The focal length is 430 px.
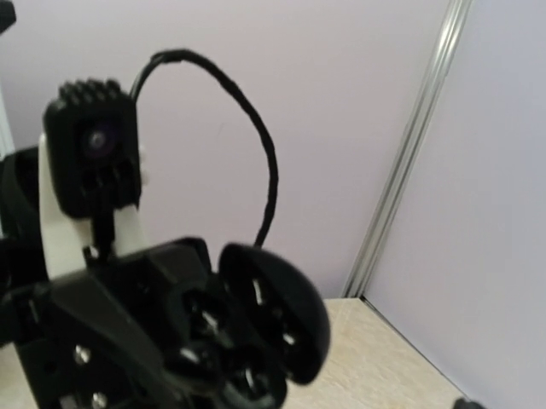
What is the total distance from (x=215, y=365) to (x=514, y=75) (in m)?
0.80

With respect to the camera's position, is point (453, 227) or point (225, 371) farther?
point (453, 227)

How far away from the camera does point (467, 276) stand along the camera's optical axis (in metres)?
0.76

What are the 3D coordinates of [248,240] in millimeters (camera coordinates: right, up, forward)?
(-37, -66, 802)

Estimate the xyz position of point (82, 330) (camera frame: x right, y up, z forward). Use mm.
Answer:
(-65, -44, 142)

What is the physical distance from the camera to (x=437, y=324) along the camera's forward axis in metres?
0.80

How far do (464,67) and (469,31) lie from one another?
77 mm

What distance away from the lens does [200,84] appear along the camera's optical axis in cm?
63.8

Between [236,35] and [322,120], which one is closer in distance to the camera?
[236,35]

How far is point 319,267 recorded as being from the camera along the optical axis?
3.033ft

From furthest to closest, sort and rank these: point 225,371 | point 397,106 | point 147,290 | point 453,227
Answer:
point 397,106 > point 453,227 > point 147,290 > point 225,371

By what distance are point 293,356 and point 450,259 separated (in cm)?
76.0

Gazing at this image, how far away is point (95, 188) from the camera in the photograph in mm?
165

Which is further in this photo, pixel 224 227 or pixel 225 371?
pixel 224 227

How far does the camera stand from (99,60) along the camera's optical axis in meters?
0.55

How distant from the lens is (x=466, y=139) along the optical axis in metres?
0.78

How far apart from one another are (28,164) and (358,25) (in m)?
0.65

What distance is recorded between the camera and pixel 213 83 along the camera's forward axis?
0.65 m

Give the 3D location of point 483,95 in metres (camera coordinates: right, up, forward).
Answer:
(0.403, 0.206, 0.754)

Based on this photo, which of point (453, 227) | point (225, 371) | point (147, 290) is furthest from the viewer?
point (453, 227)

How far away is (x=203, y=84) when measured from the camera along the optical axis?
2.102 feet

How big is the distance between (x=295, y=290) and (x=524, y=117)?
0.73 meters

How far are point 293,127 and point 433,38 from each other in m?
0.36
